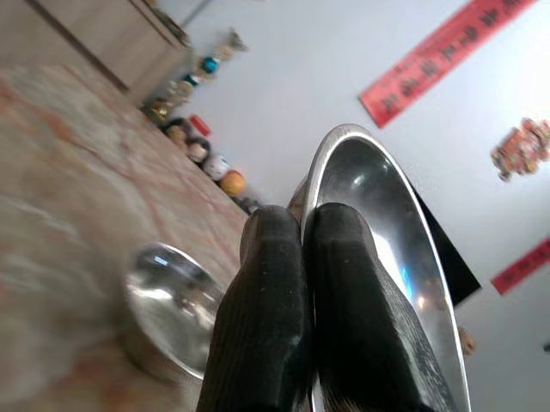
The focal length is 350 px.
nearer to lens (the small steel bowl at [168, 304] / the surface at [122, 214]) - the small steel bowl at [168, 304]
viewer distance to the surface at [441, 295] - 217 millimetres
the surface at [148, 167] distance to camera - 617 millimetres
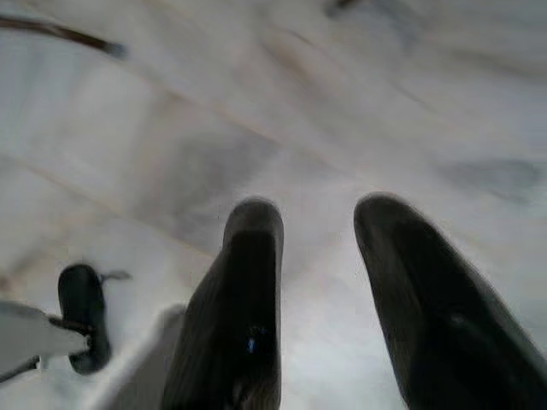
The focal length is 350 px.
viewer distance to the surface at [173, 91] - 678 millimetres
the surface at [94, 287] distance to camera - 641 millimetres
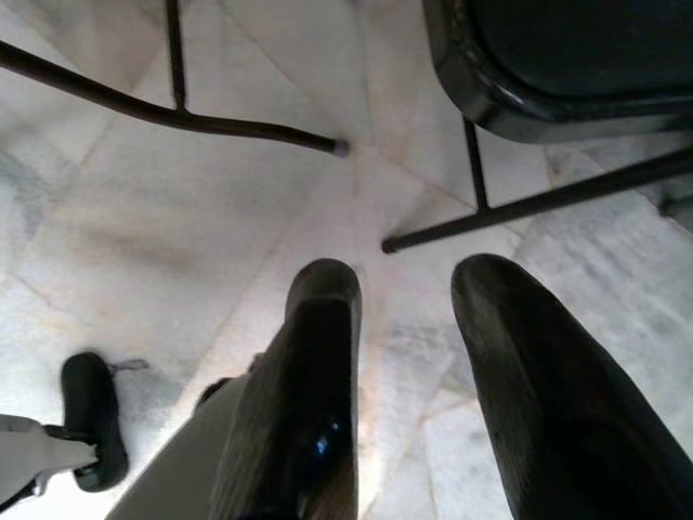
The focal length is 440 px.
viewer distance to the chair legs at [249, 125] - 542 millimetres
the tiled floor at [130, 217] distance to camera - 636 millimetres
